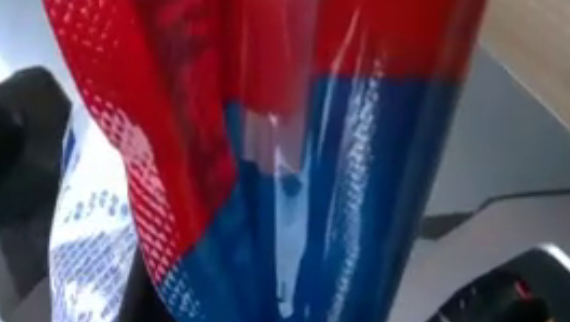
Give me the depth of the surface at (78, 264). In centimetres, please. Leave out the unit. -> 12.4
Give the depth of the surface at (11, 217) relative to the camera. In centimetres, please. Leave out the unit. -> 58.0
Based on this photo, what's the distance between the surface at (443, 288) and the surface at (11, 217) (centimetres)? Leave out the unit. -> 64.6
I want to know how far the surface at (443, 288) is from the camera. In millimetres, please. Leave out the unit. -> 1024
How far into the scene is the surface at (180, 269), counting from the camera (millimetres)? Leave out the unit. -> 68
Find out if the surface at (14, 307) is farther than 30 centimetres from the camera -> Yes.
